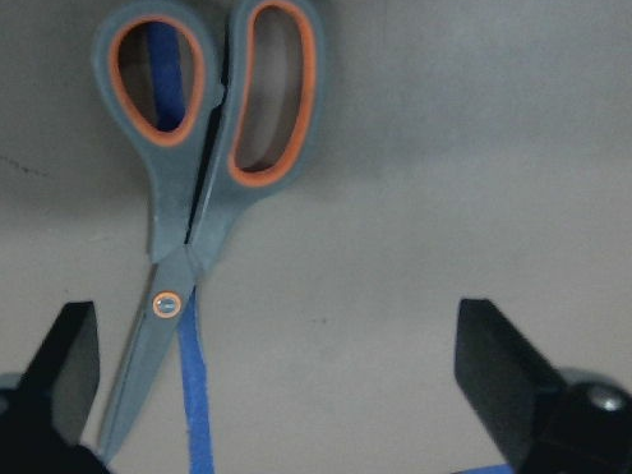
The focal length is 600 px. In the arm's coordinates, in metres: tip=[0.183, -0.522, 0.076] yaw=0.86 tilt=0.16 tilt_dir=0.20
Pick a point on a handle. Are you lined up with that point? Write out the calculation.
Handle: pixel (233, 187)
Going straight down, the gripper lands at: (245, 217)
Offset right in the picture ≈ -0.006 m
Offset up in the picture ≈ 0.015 m
Picture right, in the arm's axes = (cos(yaw), sin(yaw)) = (cos(0.86), sin(0.86)) = (0.652, 0.758)
Picture up, in the arm's axes = (-sin(yaw), cos(yaw)) = (-0.758, 0.652)
Move = offset right × picture right + offset up × picture up = -0.006 × (0.652, 0.758) + 0.015 × (-0.758, 0.652) = (-0.015, 0.005) m
Goal = tip + move = (0.183, -0.522) + (-0.015, 0.005) = (0.168, -0.517) m
Distance to move = √((-0.015)² + 0.005²) = 0.016 m
Lined up (within 0.02 m)? 0.016 < 0.02, so yes
